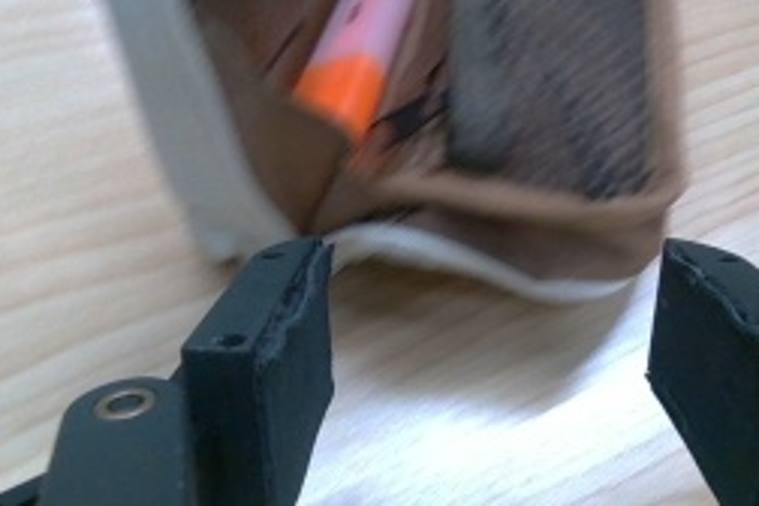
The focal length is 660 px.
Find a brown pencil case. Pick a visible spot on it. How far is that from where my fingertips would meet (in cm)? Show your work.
Where the fingertips would meet: at (480, 270), depth ≈ 10.8 cm
Brown pencil case: at (507, 182), depth ≈ 13.2 cm
Ahead = object depth − fingertip depth = 13.2 − 10.8 = 2.4 cm
Right of the fingertips ≈ 0.6 cm
Down from the fingertips ≈ -1.9 cm
Straight-line distance = √(ahead² + right² + down²) = √(2.4² + 0.6² + (-1.9)²) = 3.1 cm
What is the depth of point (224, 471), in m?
0.079
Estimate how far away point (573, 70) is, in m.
0.150
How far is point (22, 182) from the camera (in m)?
0.179
